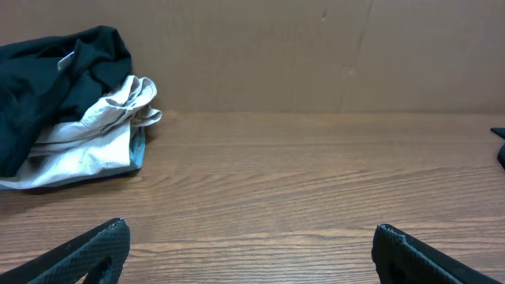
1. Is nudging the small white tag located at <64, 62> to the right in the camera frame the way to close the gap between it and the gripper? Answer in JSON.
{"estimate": "yes"}
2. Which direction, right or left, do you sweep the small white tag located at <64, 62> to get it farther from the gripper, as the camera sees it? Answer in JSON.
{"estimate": "left"}
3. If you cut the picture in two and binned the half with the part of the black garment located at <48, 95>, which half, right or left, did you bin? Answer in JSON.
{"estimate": "left"}
